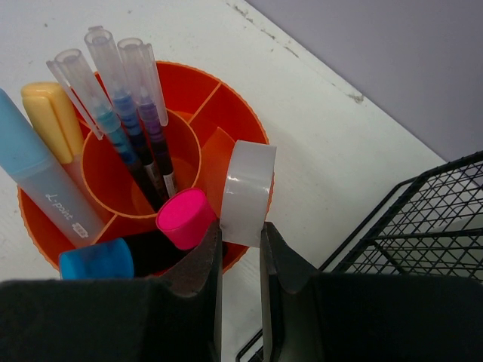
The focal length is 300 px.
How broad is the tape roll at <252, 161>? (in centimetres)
2 centimetres.
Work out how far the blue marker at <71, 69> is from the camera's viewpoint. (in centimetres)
12 centimetres.
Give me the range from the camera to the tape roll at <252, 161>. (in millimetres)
129 millimetres.
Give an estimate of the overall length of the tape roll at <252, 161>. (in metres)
0.05 metres.
